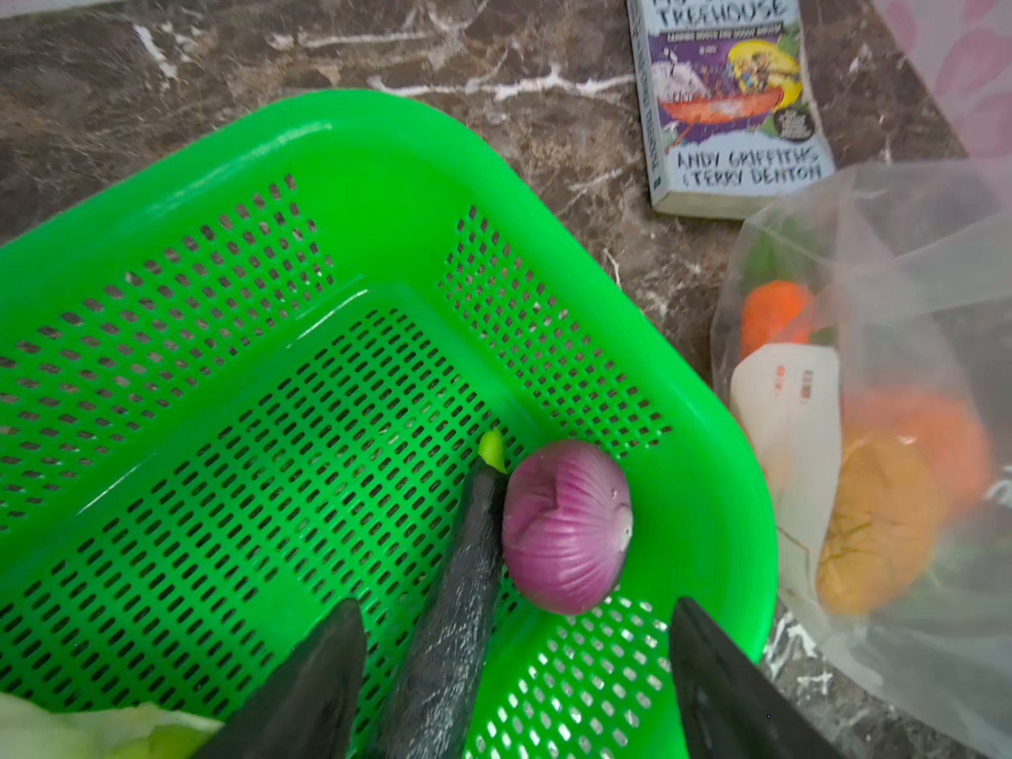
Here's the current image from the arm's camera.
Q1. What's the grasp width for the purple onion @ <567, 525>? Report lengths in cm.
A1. About 5.9 centimeters across.

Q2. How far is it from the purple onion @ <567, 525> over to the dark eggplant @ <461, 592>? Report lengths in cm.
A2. approx 5.8 centimeters

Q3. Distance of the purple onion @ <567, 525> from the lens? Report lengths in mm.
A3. I'd say 180 millimeters.

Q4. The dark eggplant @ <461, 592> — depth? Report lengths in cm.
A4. Roughly 19.3 centimeters.

